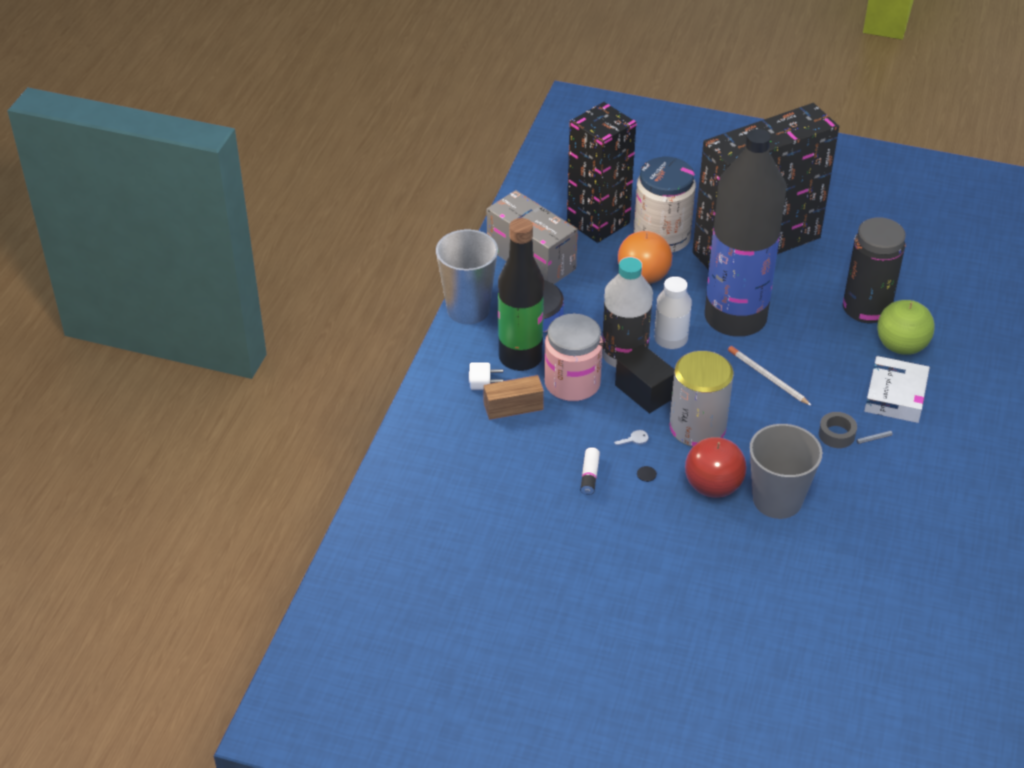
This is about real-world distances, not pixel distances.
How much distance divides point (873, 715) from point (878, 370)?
531 millimetres

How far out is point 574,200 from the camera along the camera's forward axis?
2506mm

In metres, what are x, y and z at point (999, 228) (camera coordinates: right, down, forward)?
(0.719, -0.229, 2.541)

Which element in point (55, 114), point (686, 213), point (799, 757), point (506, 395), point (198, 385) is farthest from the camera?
point (198, 385)

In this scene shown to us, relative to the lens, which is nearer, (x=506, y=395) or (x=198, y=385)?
(x=506, y=395)

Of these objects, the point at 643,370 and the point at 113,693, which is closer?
the point at 643,370

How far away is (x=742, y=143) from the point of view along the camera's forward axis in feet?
7.711

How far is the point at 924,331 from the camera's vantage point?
2.309m

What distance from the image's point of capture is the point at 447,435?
224.7 centimetres

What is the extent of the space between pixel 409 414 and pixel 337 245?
64.62 inches

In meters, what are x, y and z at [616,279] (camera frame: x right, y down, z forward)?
(0.137, -0.137, 2.259)

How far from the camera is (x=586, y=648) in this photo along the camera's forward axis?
2.009 metres

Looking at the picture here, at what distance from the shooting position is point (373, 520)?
7.040 feet

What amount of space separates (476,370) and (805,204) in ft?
1.791

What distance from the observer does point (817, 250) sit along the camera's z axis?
2506mm

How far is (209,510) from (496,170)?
1.180m

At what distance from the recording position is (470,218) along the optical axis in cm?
392.3
